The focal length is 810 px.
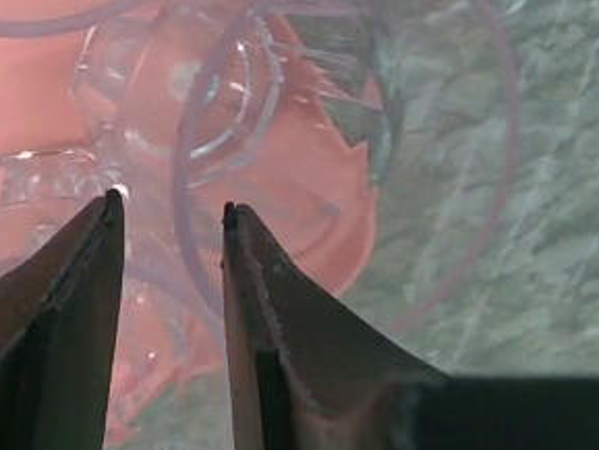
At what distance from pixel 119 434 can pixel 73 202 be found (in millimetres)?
94

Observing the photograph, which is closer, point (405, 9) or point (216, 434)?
point (405, 9)

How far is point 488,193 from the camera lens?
11.62 inches

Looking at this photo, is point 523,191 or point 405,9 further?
point 523,191

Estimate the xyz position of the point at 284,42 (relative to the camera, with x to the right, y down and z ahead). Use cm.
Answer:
(-0.4, -5.6, 24.6)

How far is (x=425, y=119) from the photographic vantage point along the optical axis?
27.5 cm

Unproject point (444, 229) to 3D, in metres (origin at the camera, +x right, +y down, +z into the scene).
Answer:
(0.050, 0.001, 0.295)

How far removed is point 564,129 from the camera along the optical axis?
0.961 feet

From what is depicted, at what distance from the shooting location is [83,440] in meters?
0.115

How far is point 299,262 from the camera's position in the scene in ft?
0.909

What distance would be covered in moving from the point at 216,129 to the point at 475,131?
91 mm

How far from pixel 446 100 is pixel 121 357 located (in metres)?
0.139

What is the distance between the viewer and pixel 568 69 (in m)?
0.283

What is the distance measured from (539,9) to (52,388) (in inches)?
8.94

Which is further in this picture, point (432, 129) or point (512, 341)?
point (512, 341)

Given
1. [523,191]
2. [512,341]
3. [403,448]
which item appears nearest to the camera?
[403,448]

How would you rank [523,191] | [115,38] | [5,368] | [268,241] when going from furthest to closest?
[523,191]
[115,38]
[268,241]
[5,368]

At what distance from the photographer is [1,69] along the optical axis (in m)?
0.223

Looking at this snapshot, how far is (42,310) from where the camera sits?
92 millimetres

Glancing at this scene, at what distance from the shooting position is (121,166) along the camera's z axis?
245 mm

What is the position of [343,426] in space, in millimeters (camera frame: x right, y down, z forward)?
(2, 10, 44)

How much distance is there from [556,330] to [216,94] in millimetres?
169

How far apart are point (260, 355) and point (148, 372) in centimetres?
20.9
